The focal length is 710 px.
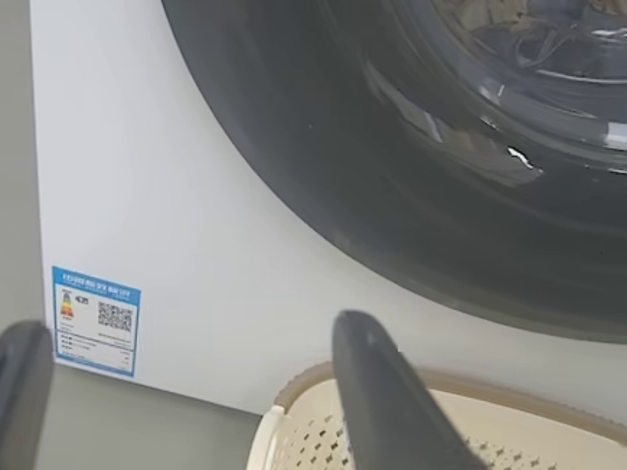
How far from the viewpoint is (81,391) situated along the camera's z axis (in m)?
0.555

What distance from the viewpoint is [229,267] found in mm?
453

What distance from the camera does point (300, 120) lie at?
33.6 centimetres

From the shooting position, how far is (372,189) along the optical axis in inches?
14.04

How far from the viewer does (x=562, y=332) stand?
1.278ft

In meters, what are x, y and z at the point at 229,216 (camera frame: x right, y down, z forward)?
(-0.050, -0.011, 0.423)

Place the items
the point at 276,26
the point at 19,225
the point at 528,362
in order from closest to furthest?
1. the point at 276,26
2. the point at 528,362
3. the point at 19,225

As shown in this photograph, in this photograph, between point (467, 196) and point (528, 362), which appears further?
point (528, 362)

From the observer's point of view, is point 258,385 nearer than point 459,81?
No

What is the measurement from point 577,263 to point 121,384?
0.366m

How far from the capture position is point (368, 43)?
32.7 centimetres

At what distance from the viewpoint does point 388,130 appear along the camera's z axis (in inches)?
13.46

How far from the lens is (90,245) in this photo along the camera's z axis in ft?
1.499

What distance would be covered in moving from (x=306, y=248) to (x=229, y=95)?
13.1 cm

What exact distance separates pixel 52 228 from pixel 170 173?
0.105 m

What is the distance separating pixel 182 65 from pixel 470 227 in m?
0.167

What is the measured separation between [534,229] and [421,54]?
10.3cm

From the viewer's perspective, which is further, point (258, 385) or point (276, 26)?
point (258, 385)

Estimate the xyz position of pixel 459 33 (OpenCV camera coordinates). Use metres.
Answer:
(0.070, -0.097, 0.349)

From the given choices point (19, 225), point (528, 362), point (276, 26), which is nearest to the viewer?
point (276, 26)

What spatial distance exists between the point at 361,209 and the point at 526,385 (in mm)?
201

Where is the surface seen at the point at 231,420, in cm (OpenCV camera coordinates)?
(-6.6, 14.9, 56.8)

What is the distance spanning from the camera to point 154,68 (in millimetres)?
358
